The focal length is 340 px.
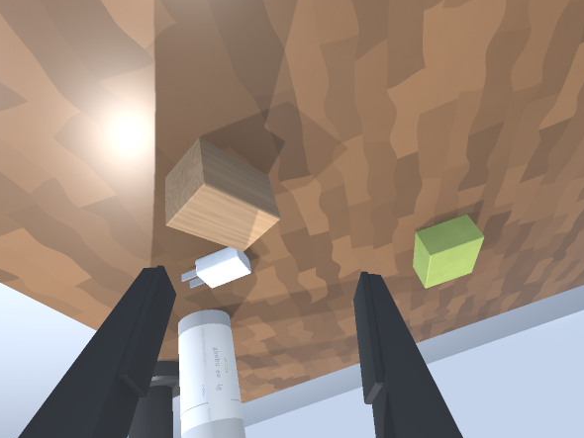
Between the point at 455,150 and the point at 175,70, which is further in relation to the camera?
the point at 455,150

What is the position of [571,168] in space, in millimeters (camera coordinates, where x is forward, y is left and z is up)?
(318, -260, 47)

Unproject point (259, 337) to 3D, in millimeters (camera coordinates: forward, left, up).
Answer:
(430, 40, -147)

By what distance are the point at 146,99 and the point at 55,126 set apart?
47mm

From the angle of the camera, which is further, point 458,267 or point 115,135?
point 458,267

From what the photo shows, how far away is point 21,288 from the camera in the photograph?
0.842ft

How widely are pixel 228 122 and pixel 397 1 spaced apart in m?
0.106

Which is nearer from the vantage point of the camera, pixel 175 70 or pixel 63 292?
pixel 175 70

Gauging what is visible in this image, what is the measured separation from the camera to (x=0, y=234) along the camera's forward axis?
0.216 m

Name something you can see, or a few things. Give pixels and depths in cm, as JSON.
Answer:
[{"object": "block", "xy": [219, 198], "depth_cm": 18.2}, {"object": "plug", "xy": [219, 268], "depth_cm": 27.2}, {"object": "bottle", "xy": [209, 383], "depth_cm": 30.2}, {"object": "box", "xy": [446, 250], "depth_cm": 31.5}]

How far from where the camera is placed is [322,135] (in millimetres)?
219

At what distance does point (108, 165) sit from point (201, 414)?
213 millimetres

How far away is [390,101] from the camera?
0.211 metres

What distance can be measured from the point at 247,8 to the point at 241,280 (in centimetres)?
22.8

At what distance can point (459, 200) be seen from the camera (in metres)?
0.312

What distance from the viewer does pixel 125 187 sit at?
21.2 cm

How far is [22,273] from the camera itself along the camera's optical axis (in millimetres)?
245

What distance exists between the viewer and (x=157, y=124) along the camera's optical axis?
0.609 feet
